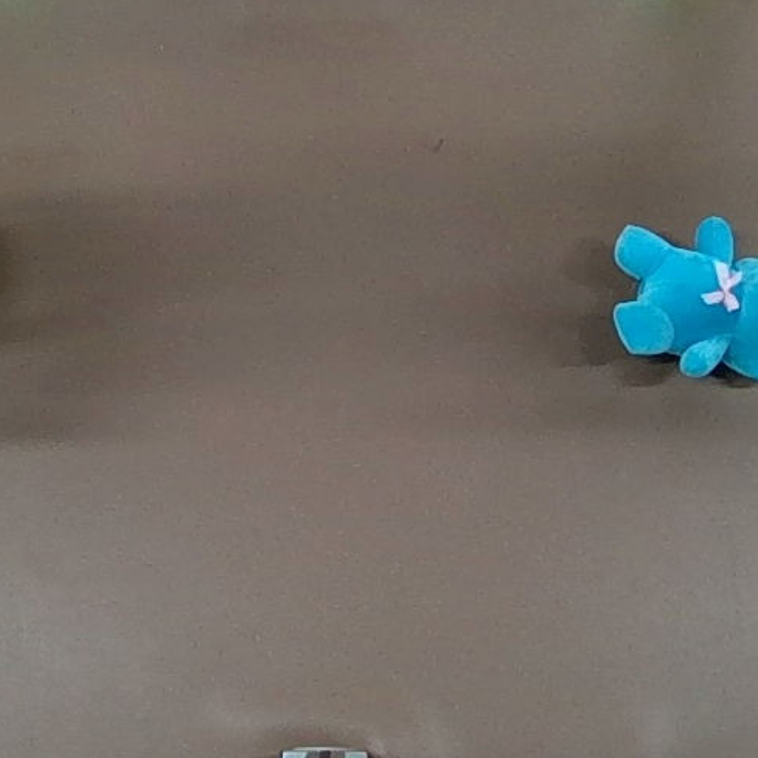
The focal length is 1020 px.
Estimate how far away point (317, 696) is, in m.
0.984
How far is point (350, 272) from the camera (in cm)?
114.0
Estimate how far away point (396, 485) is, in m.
1.060
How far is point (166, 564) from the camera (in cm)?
103.6
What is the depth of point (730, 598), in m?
1.010
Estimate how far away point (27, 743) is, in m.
0.979
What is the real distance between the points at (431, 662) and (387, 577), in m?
0.089
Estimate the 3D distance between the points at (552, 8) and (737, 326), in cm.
46.5
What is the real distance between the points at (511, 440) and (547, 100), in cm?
41.4
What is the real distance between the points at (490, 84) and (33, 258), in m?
0.570
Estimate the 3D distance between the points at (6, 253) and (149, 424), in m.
0.263
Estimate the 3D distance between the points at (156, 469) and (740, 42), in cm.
84.9
